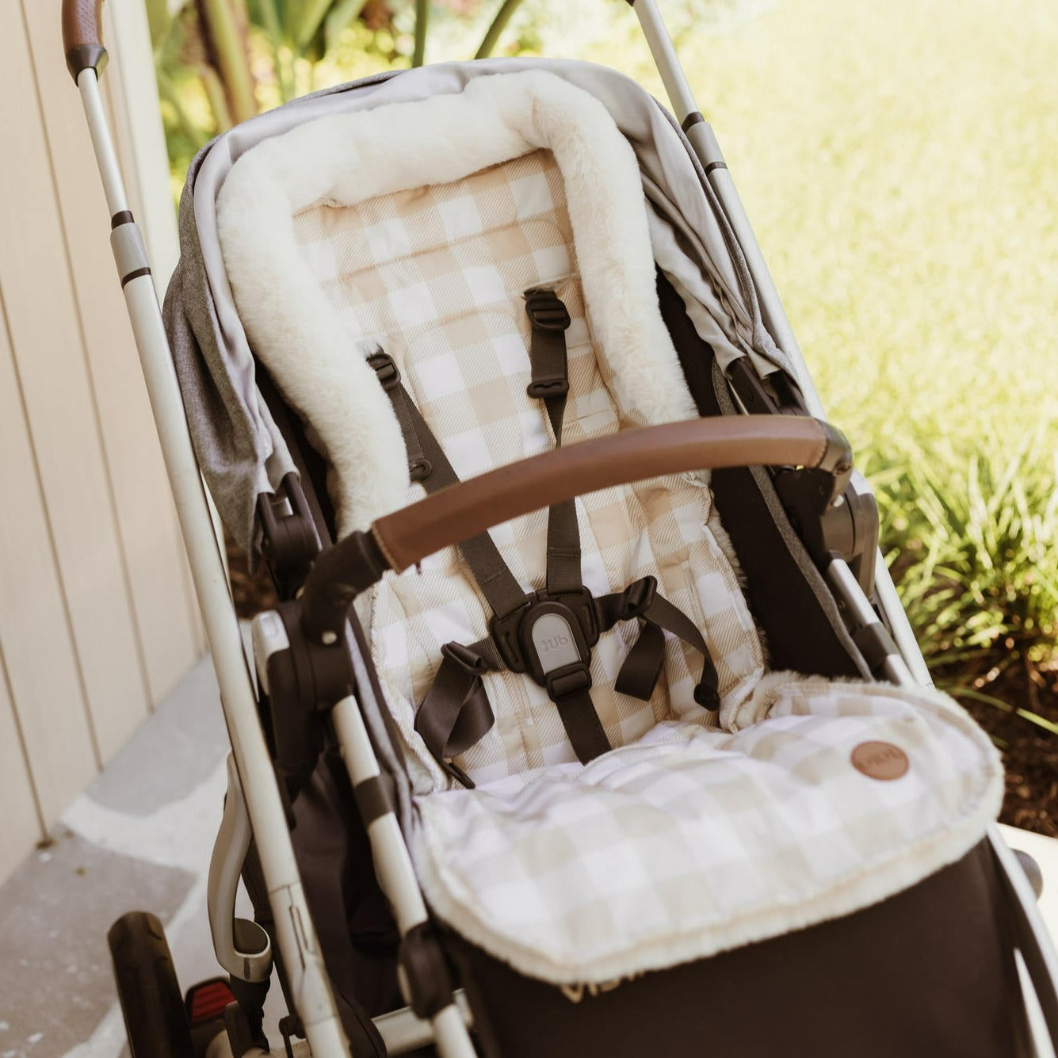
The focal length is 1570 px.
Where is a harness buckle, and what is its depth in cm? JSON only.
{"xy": [555, 646], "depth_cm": 126.7}
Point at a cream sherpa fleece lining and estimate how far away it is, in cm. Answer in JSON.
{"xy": [416, 164], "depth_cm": 128.6}
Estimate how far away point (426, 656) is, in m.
1.261
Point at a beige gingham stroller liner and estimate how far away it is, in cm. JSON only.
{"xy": [466, 372], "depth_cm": 133.1}
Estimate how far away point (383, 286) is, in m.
1.328
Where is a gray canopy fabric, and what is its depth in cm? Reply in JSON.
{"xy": [220, 330], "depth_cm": 117.4}
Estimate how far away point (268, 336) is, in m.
1.205
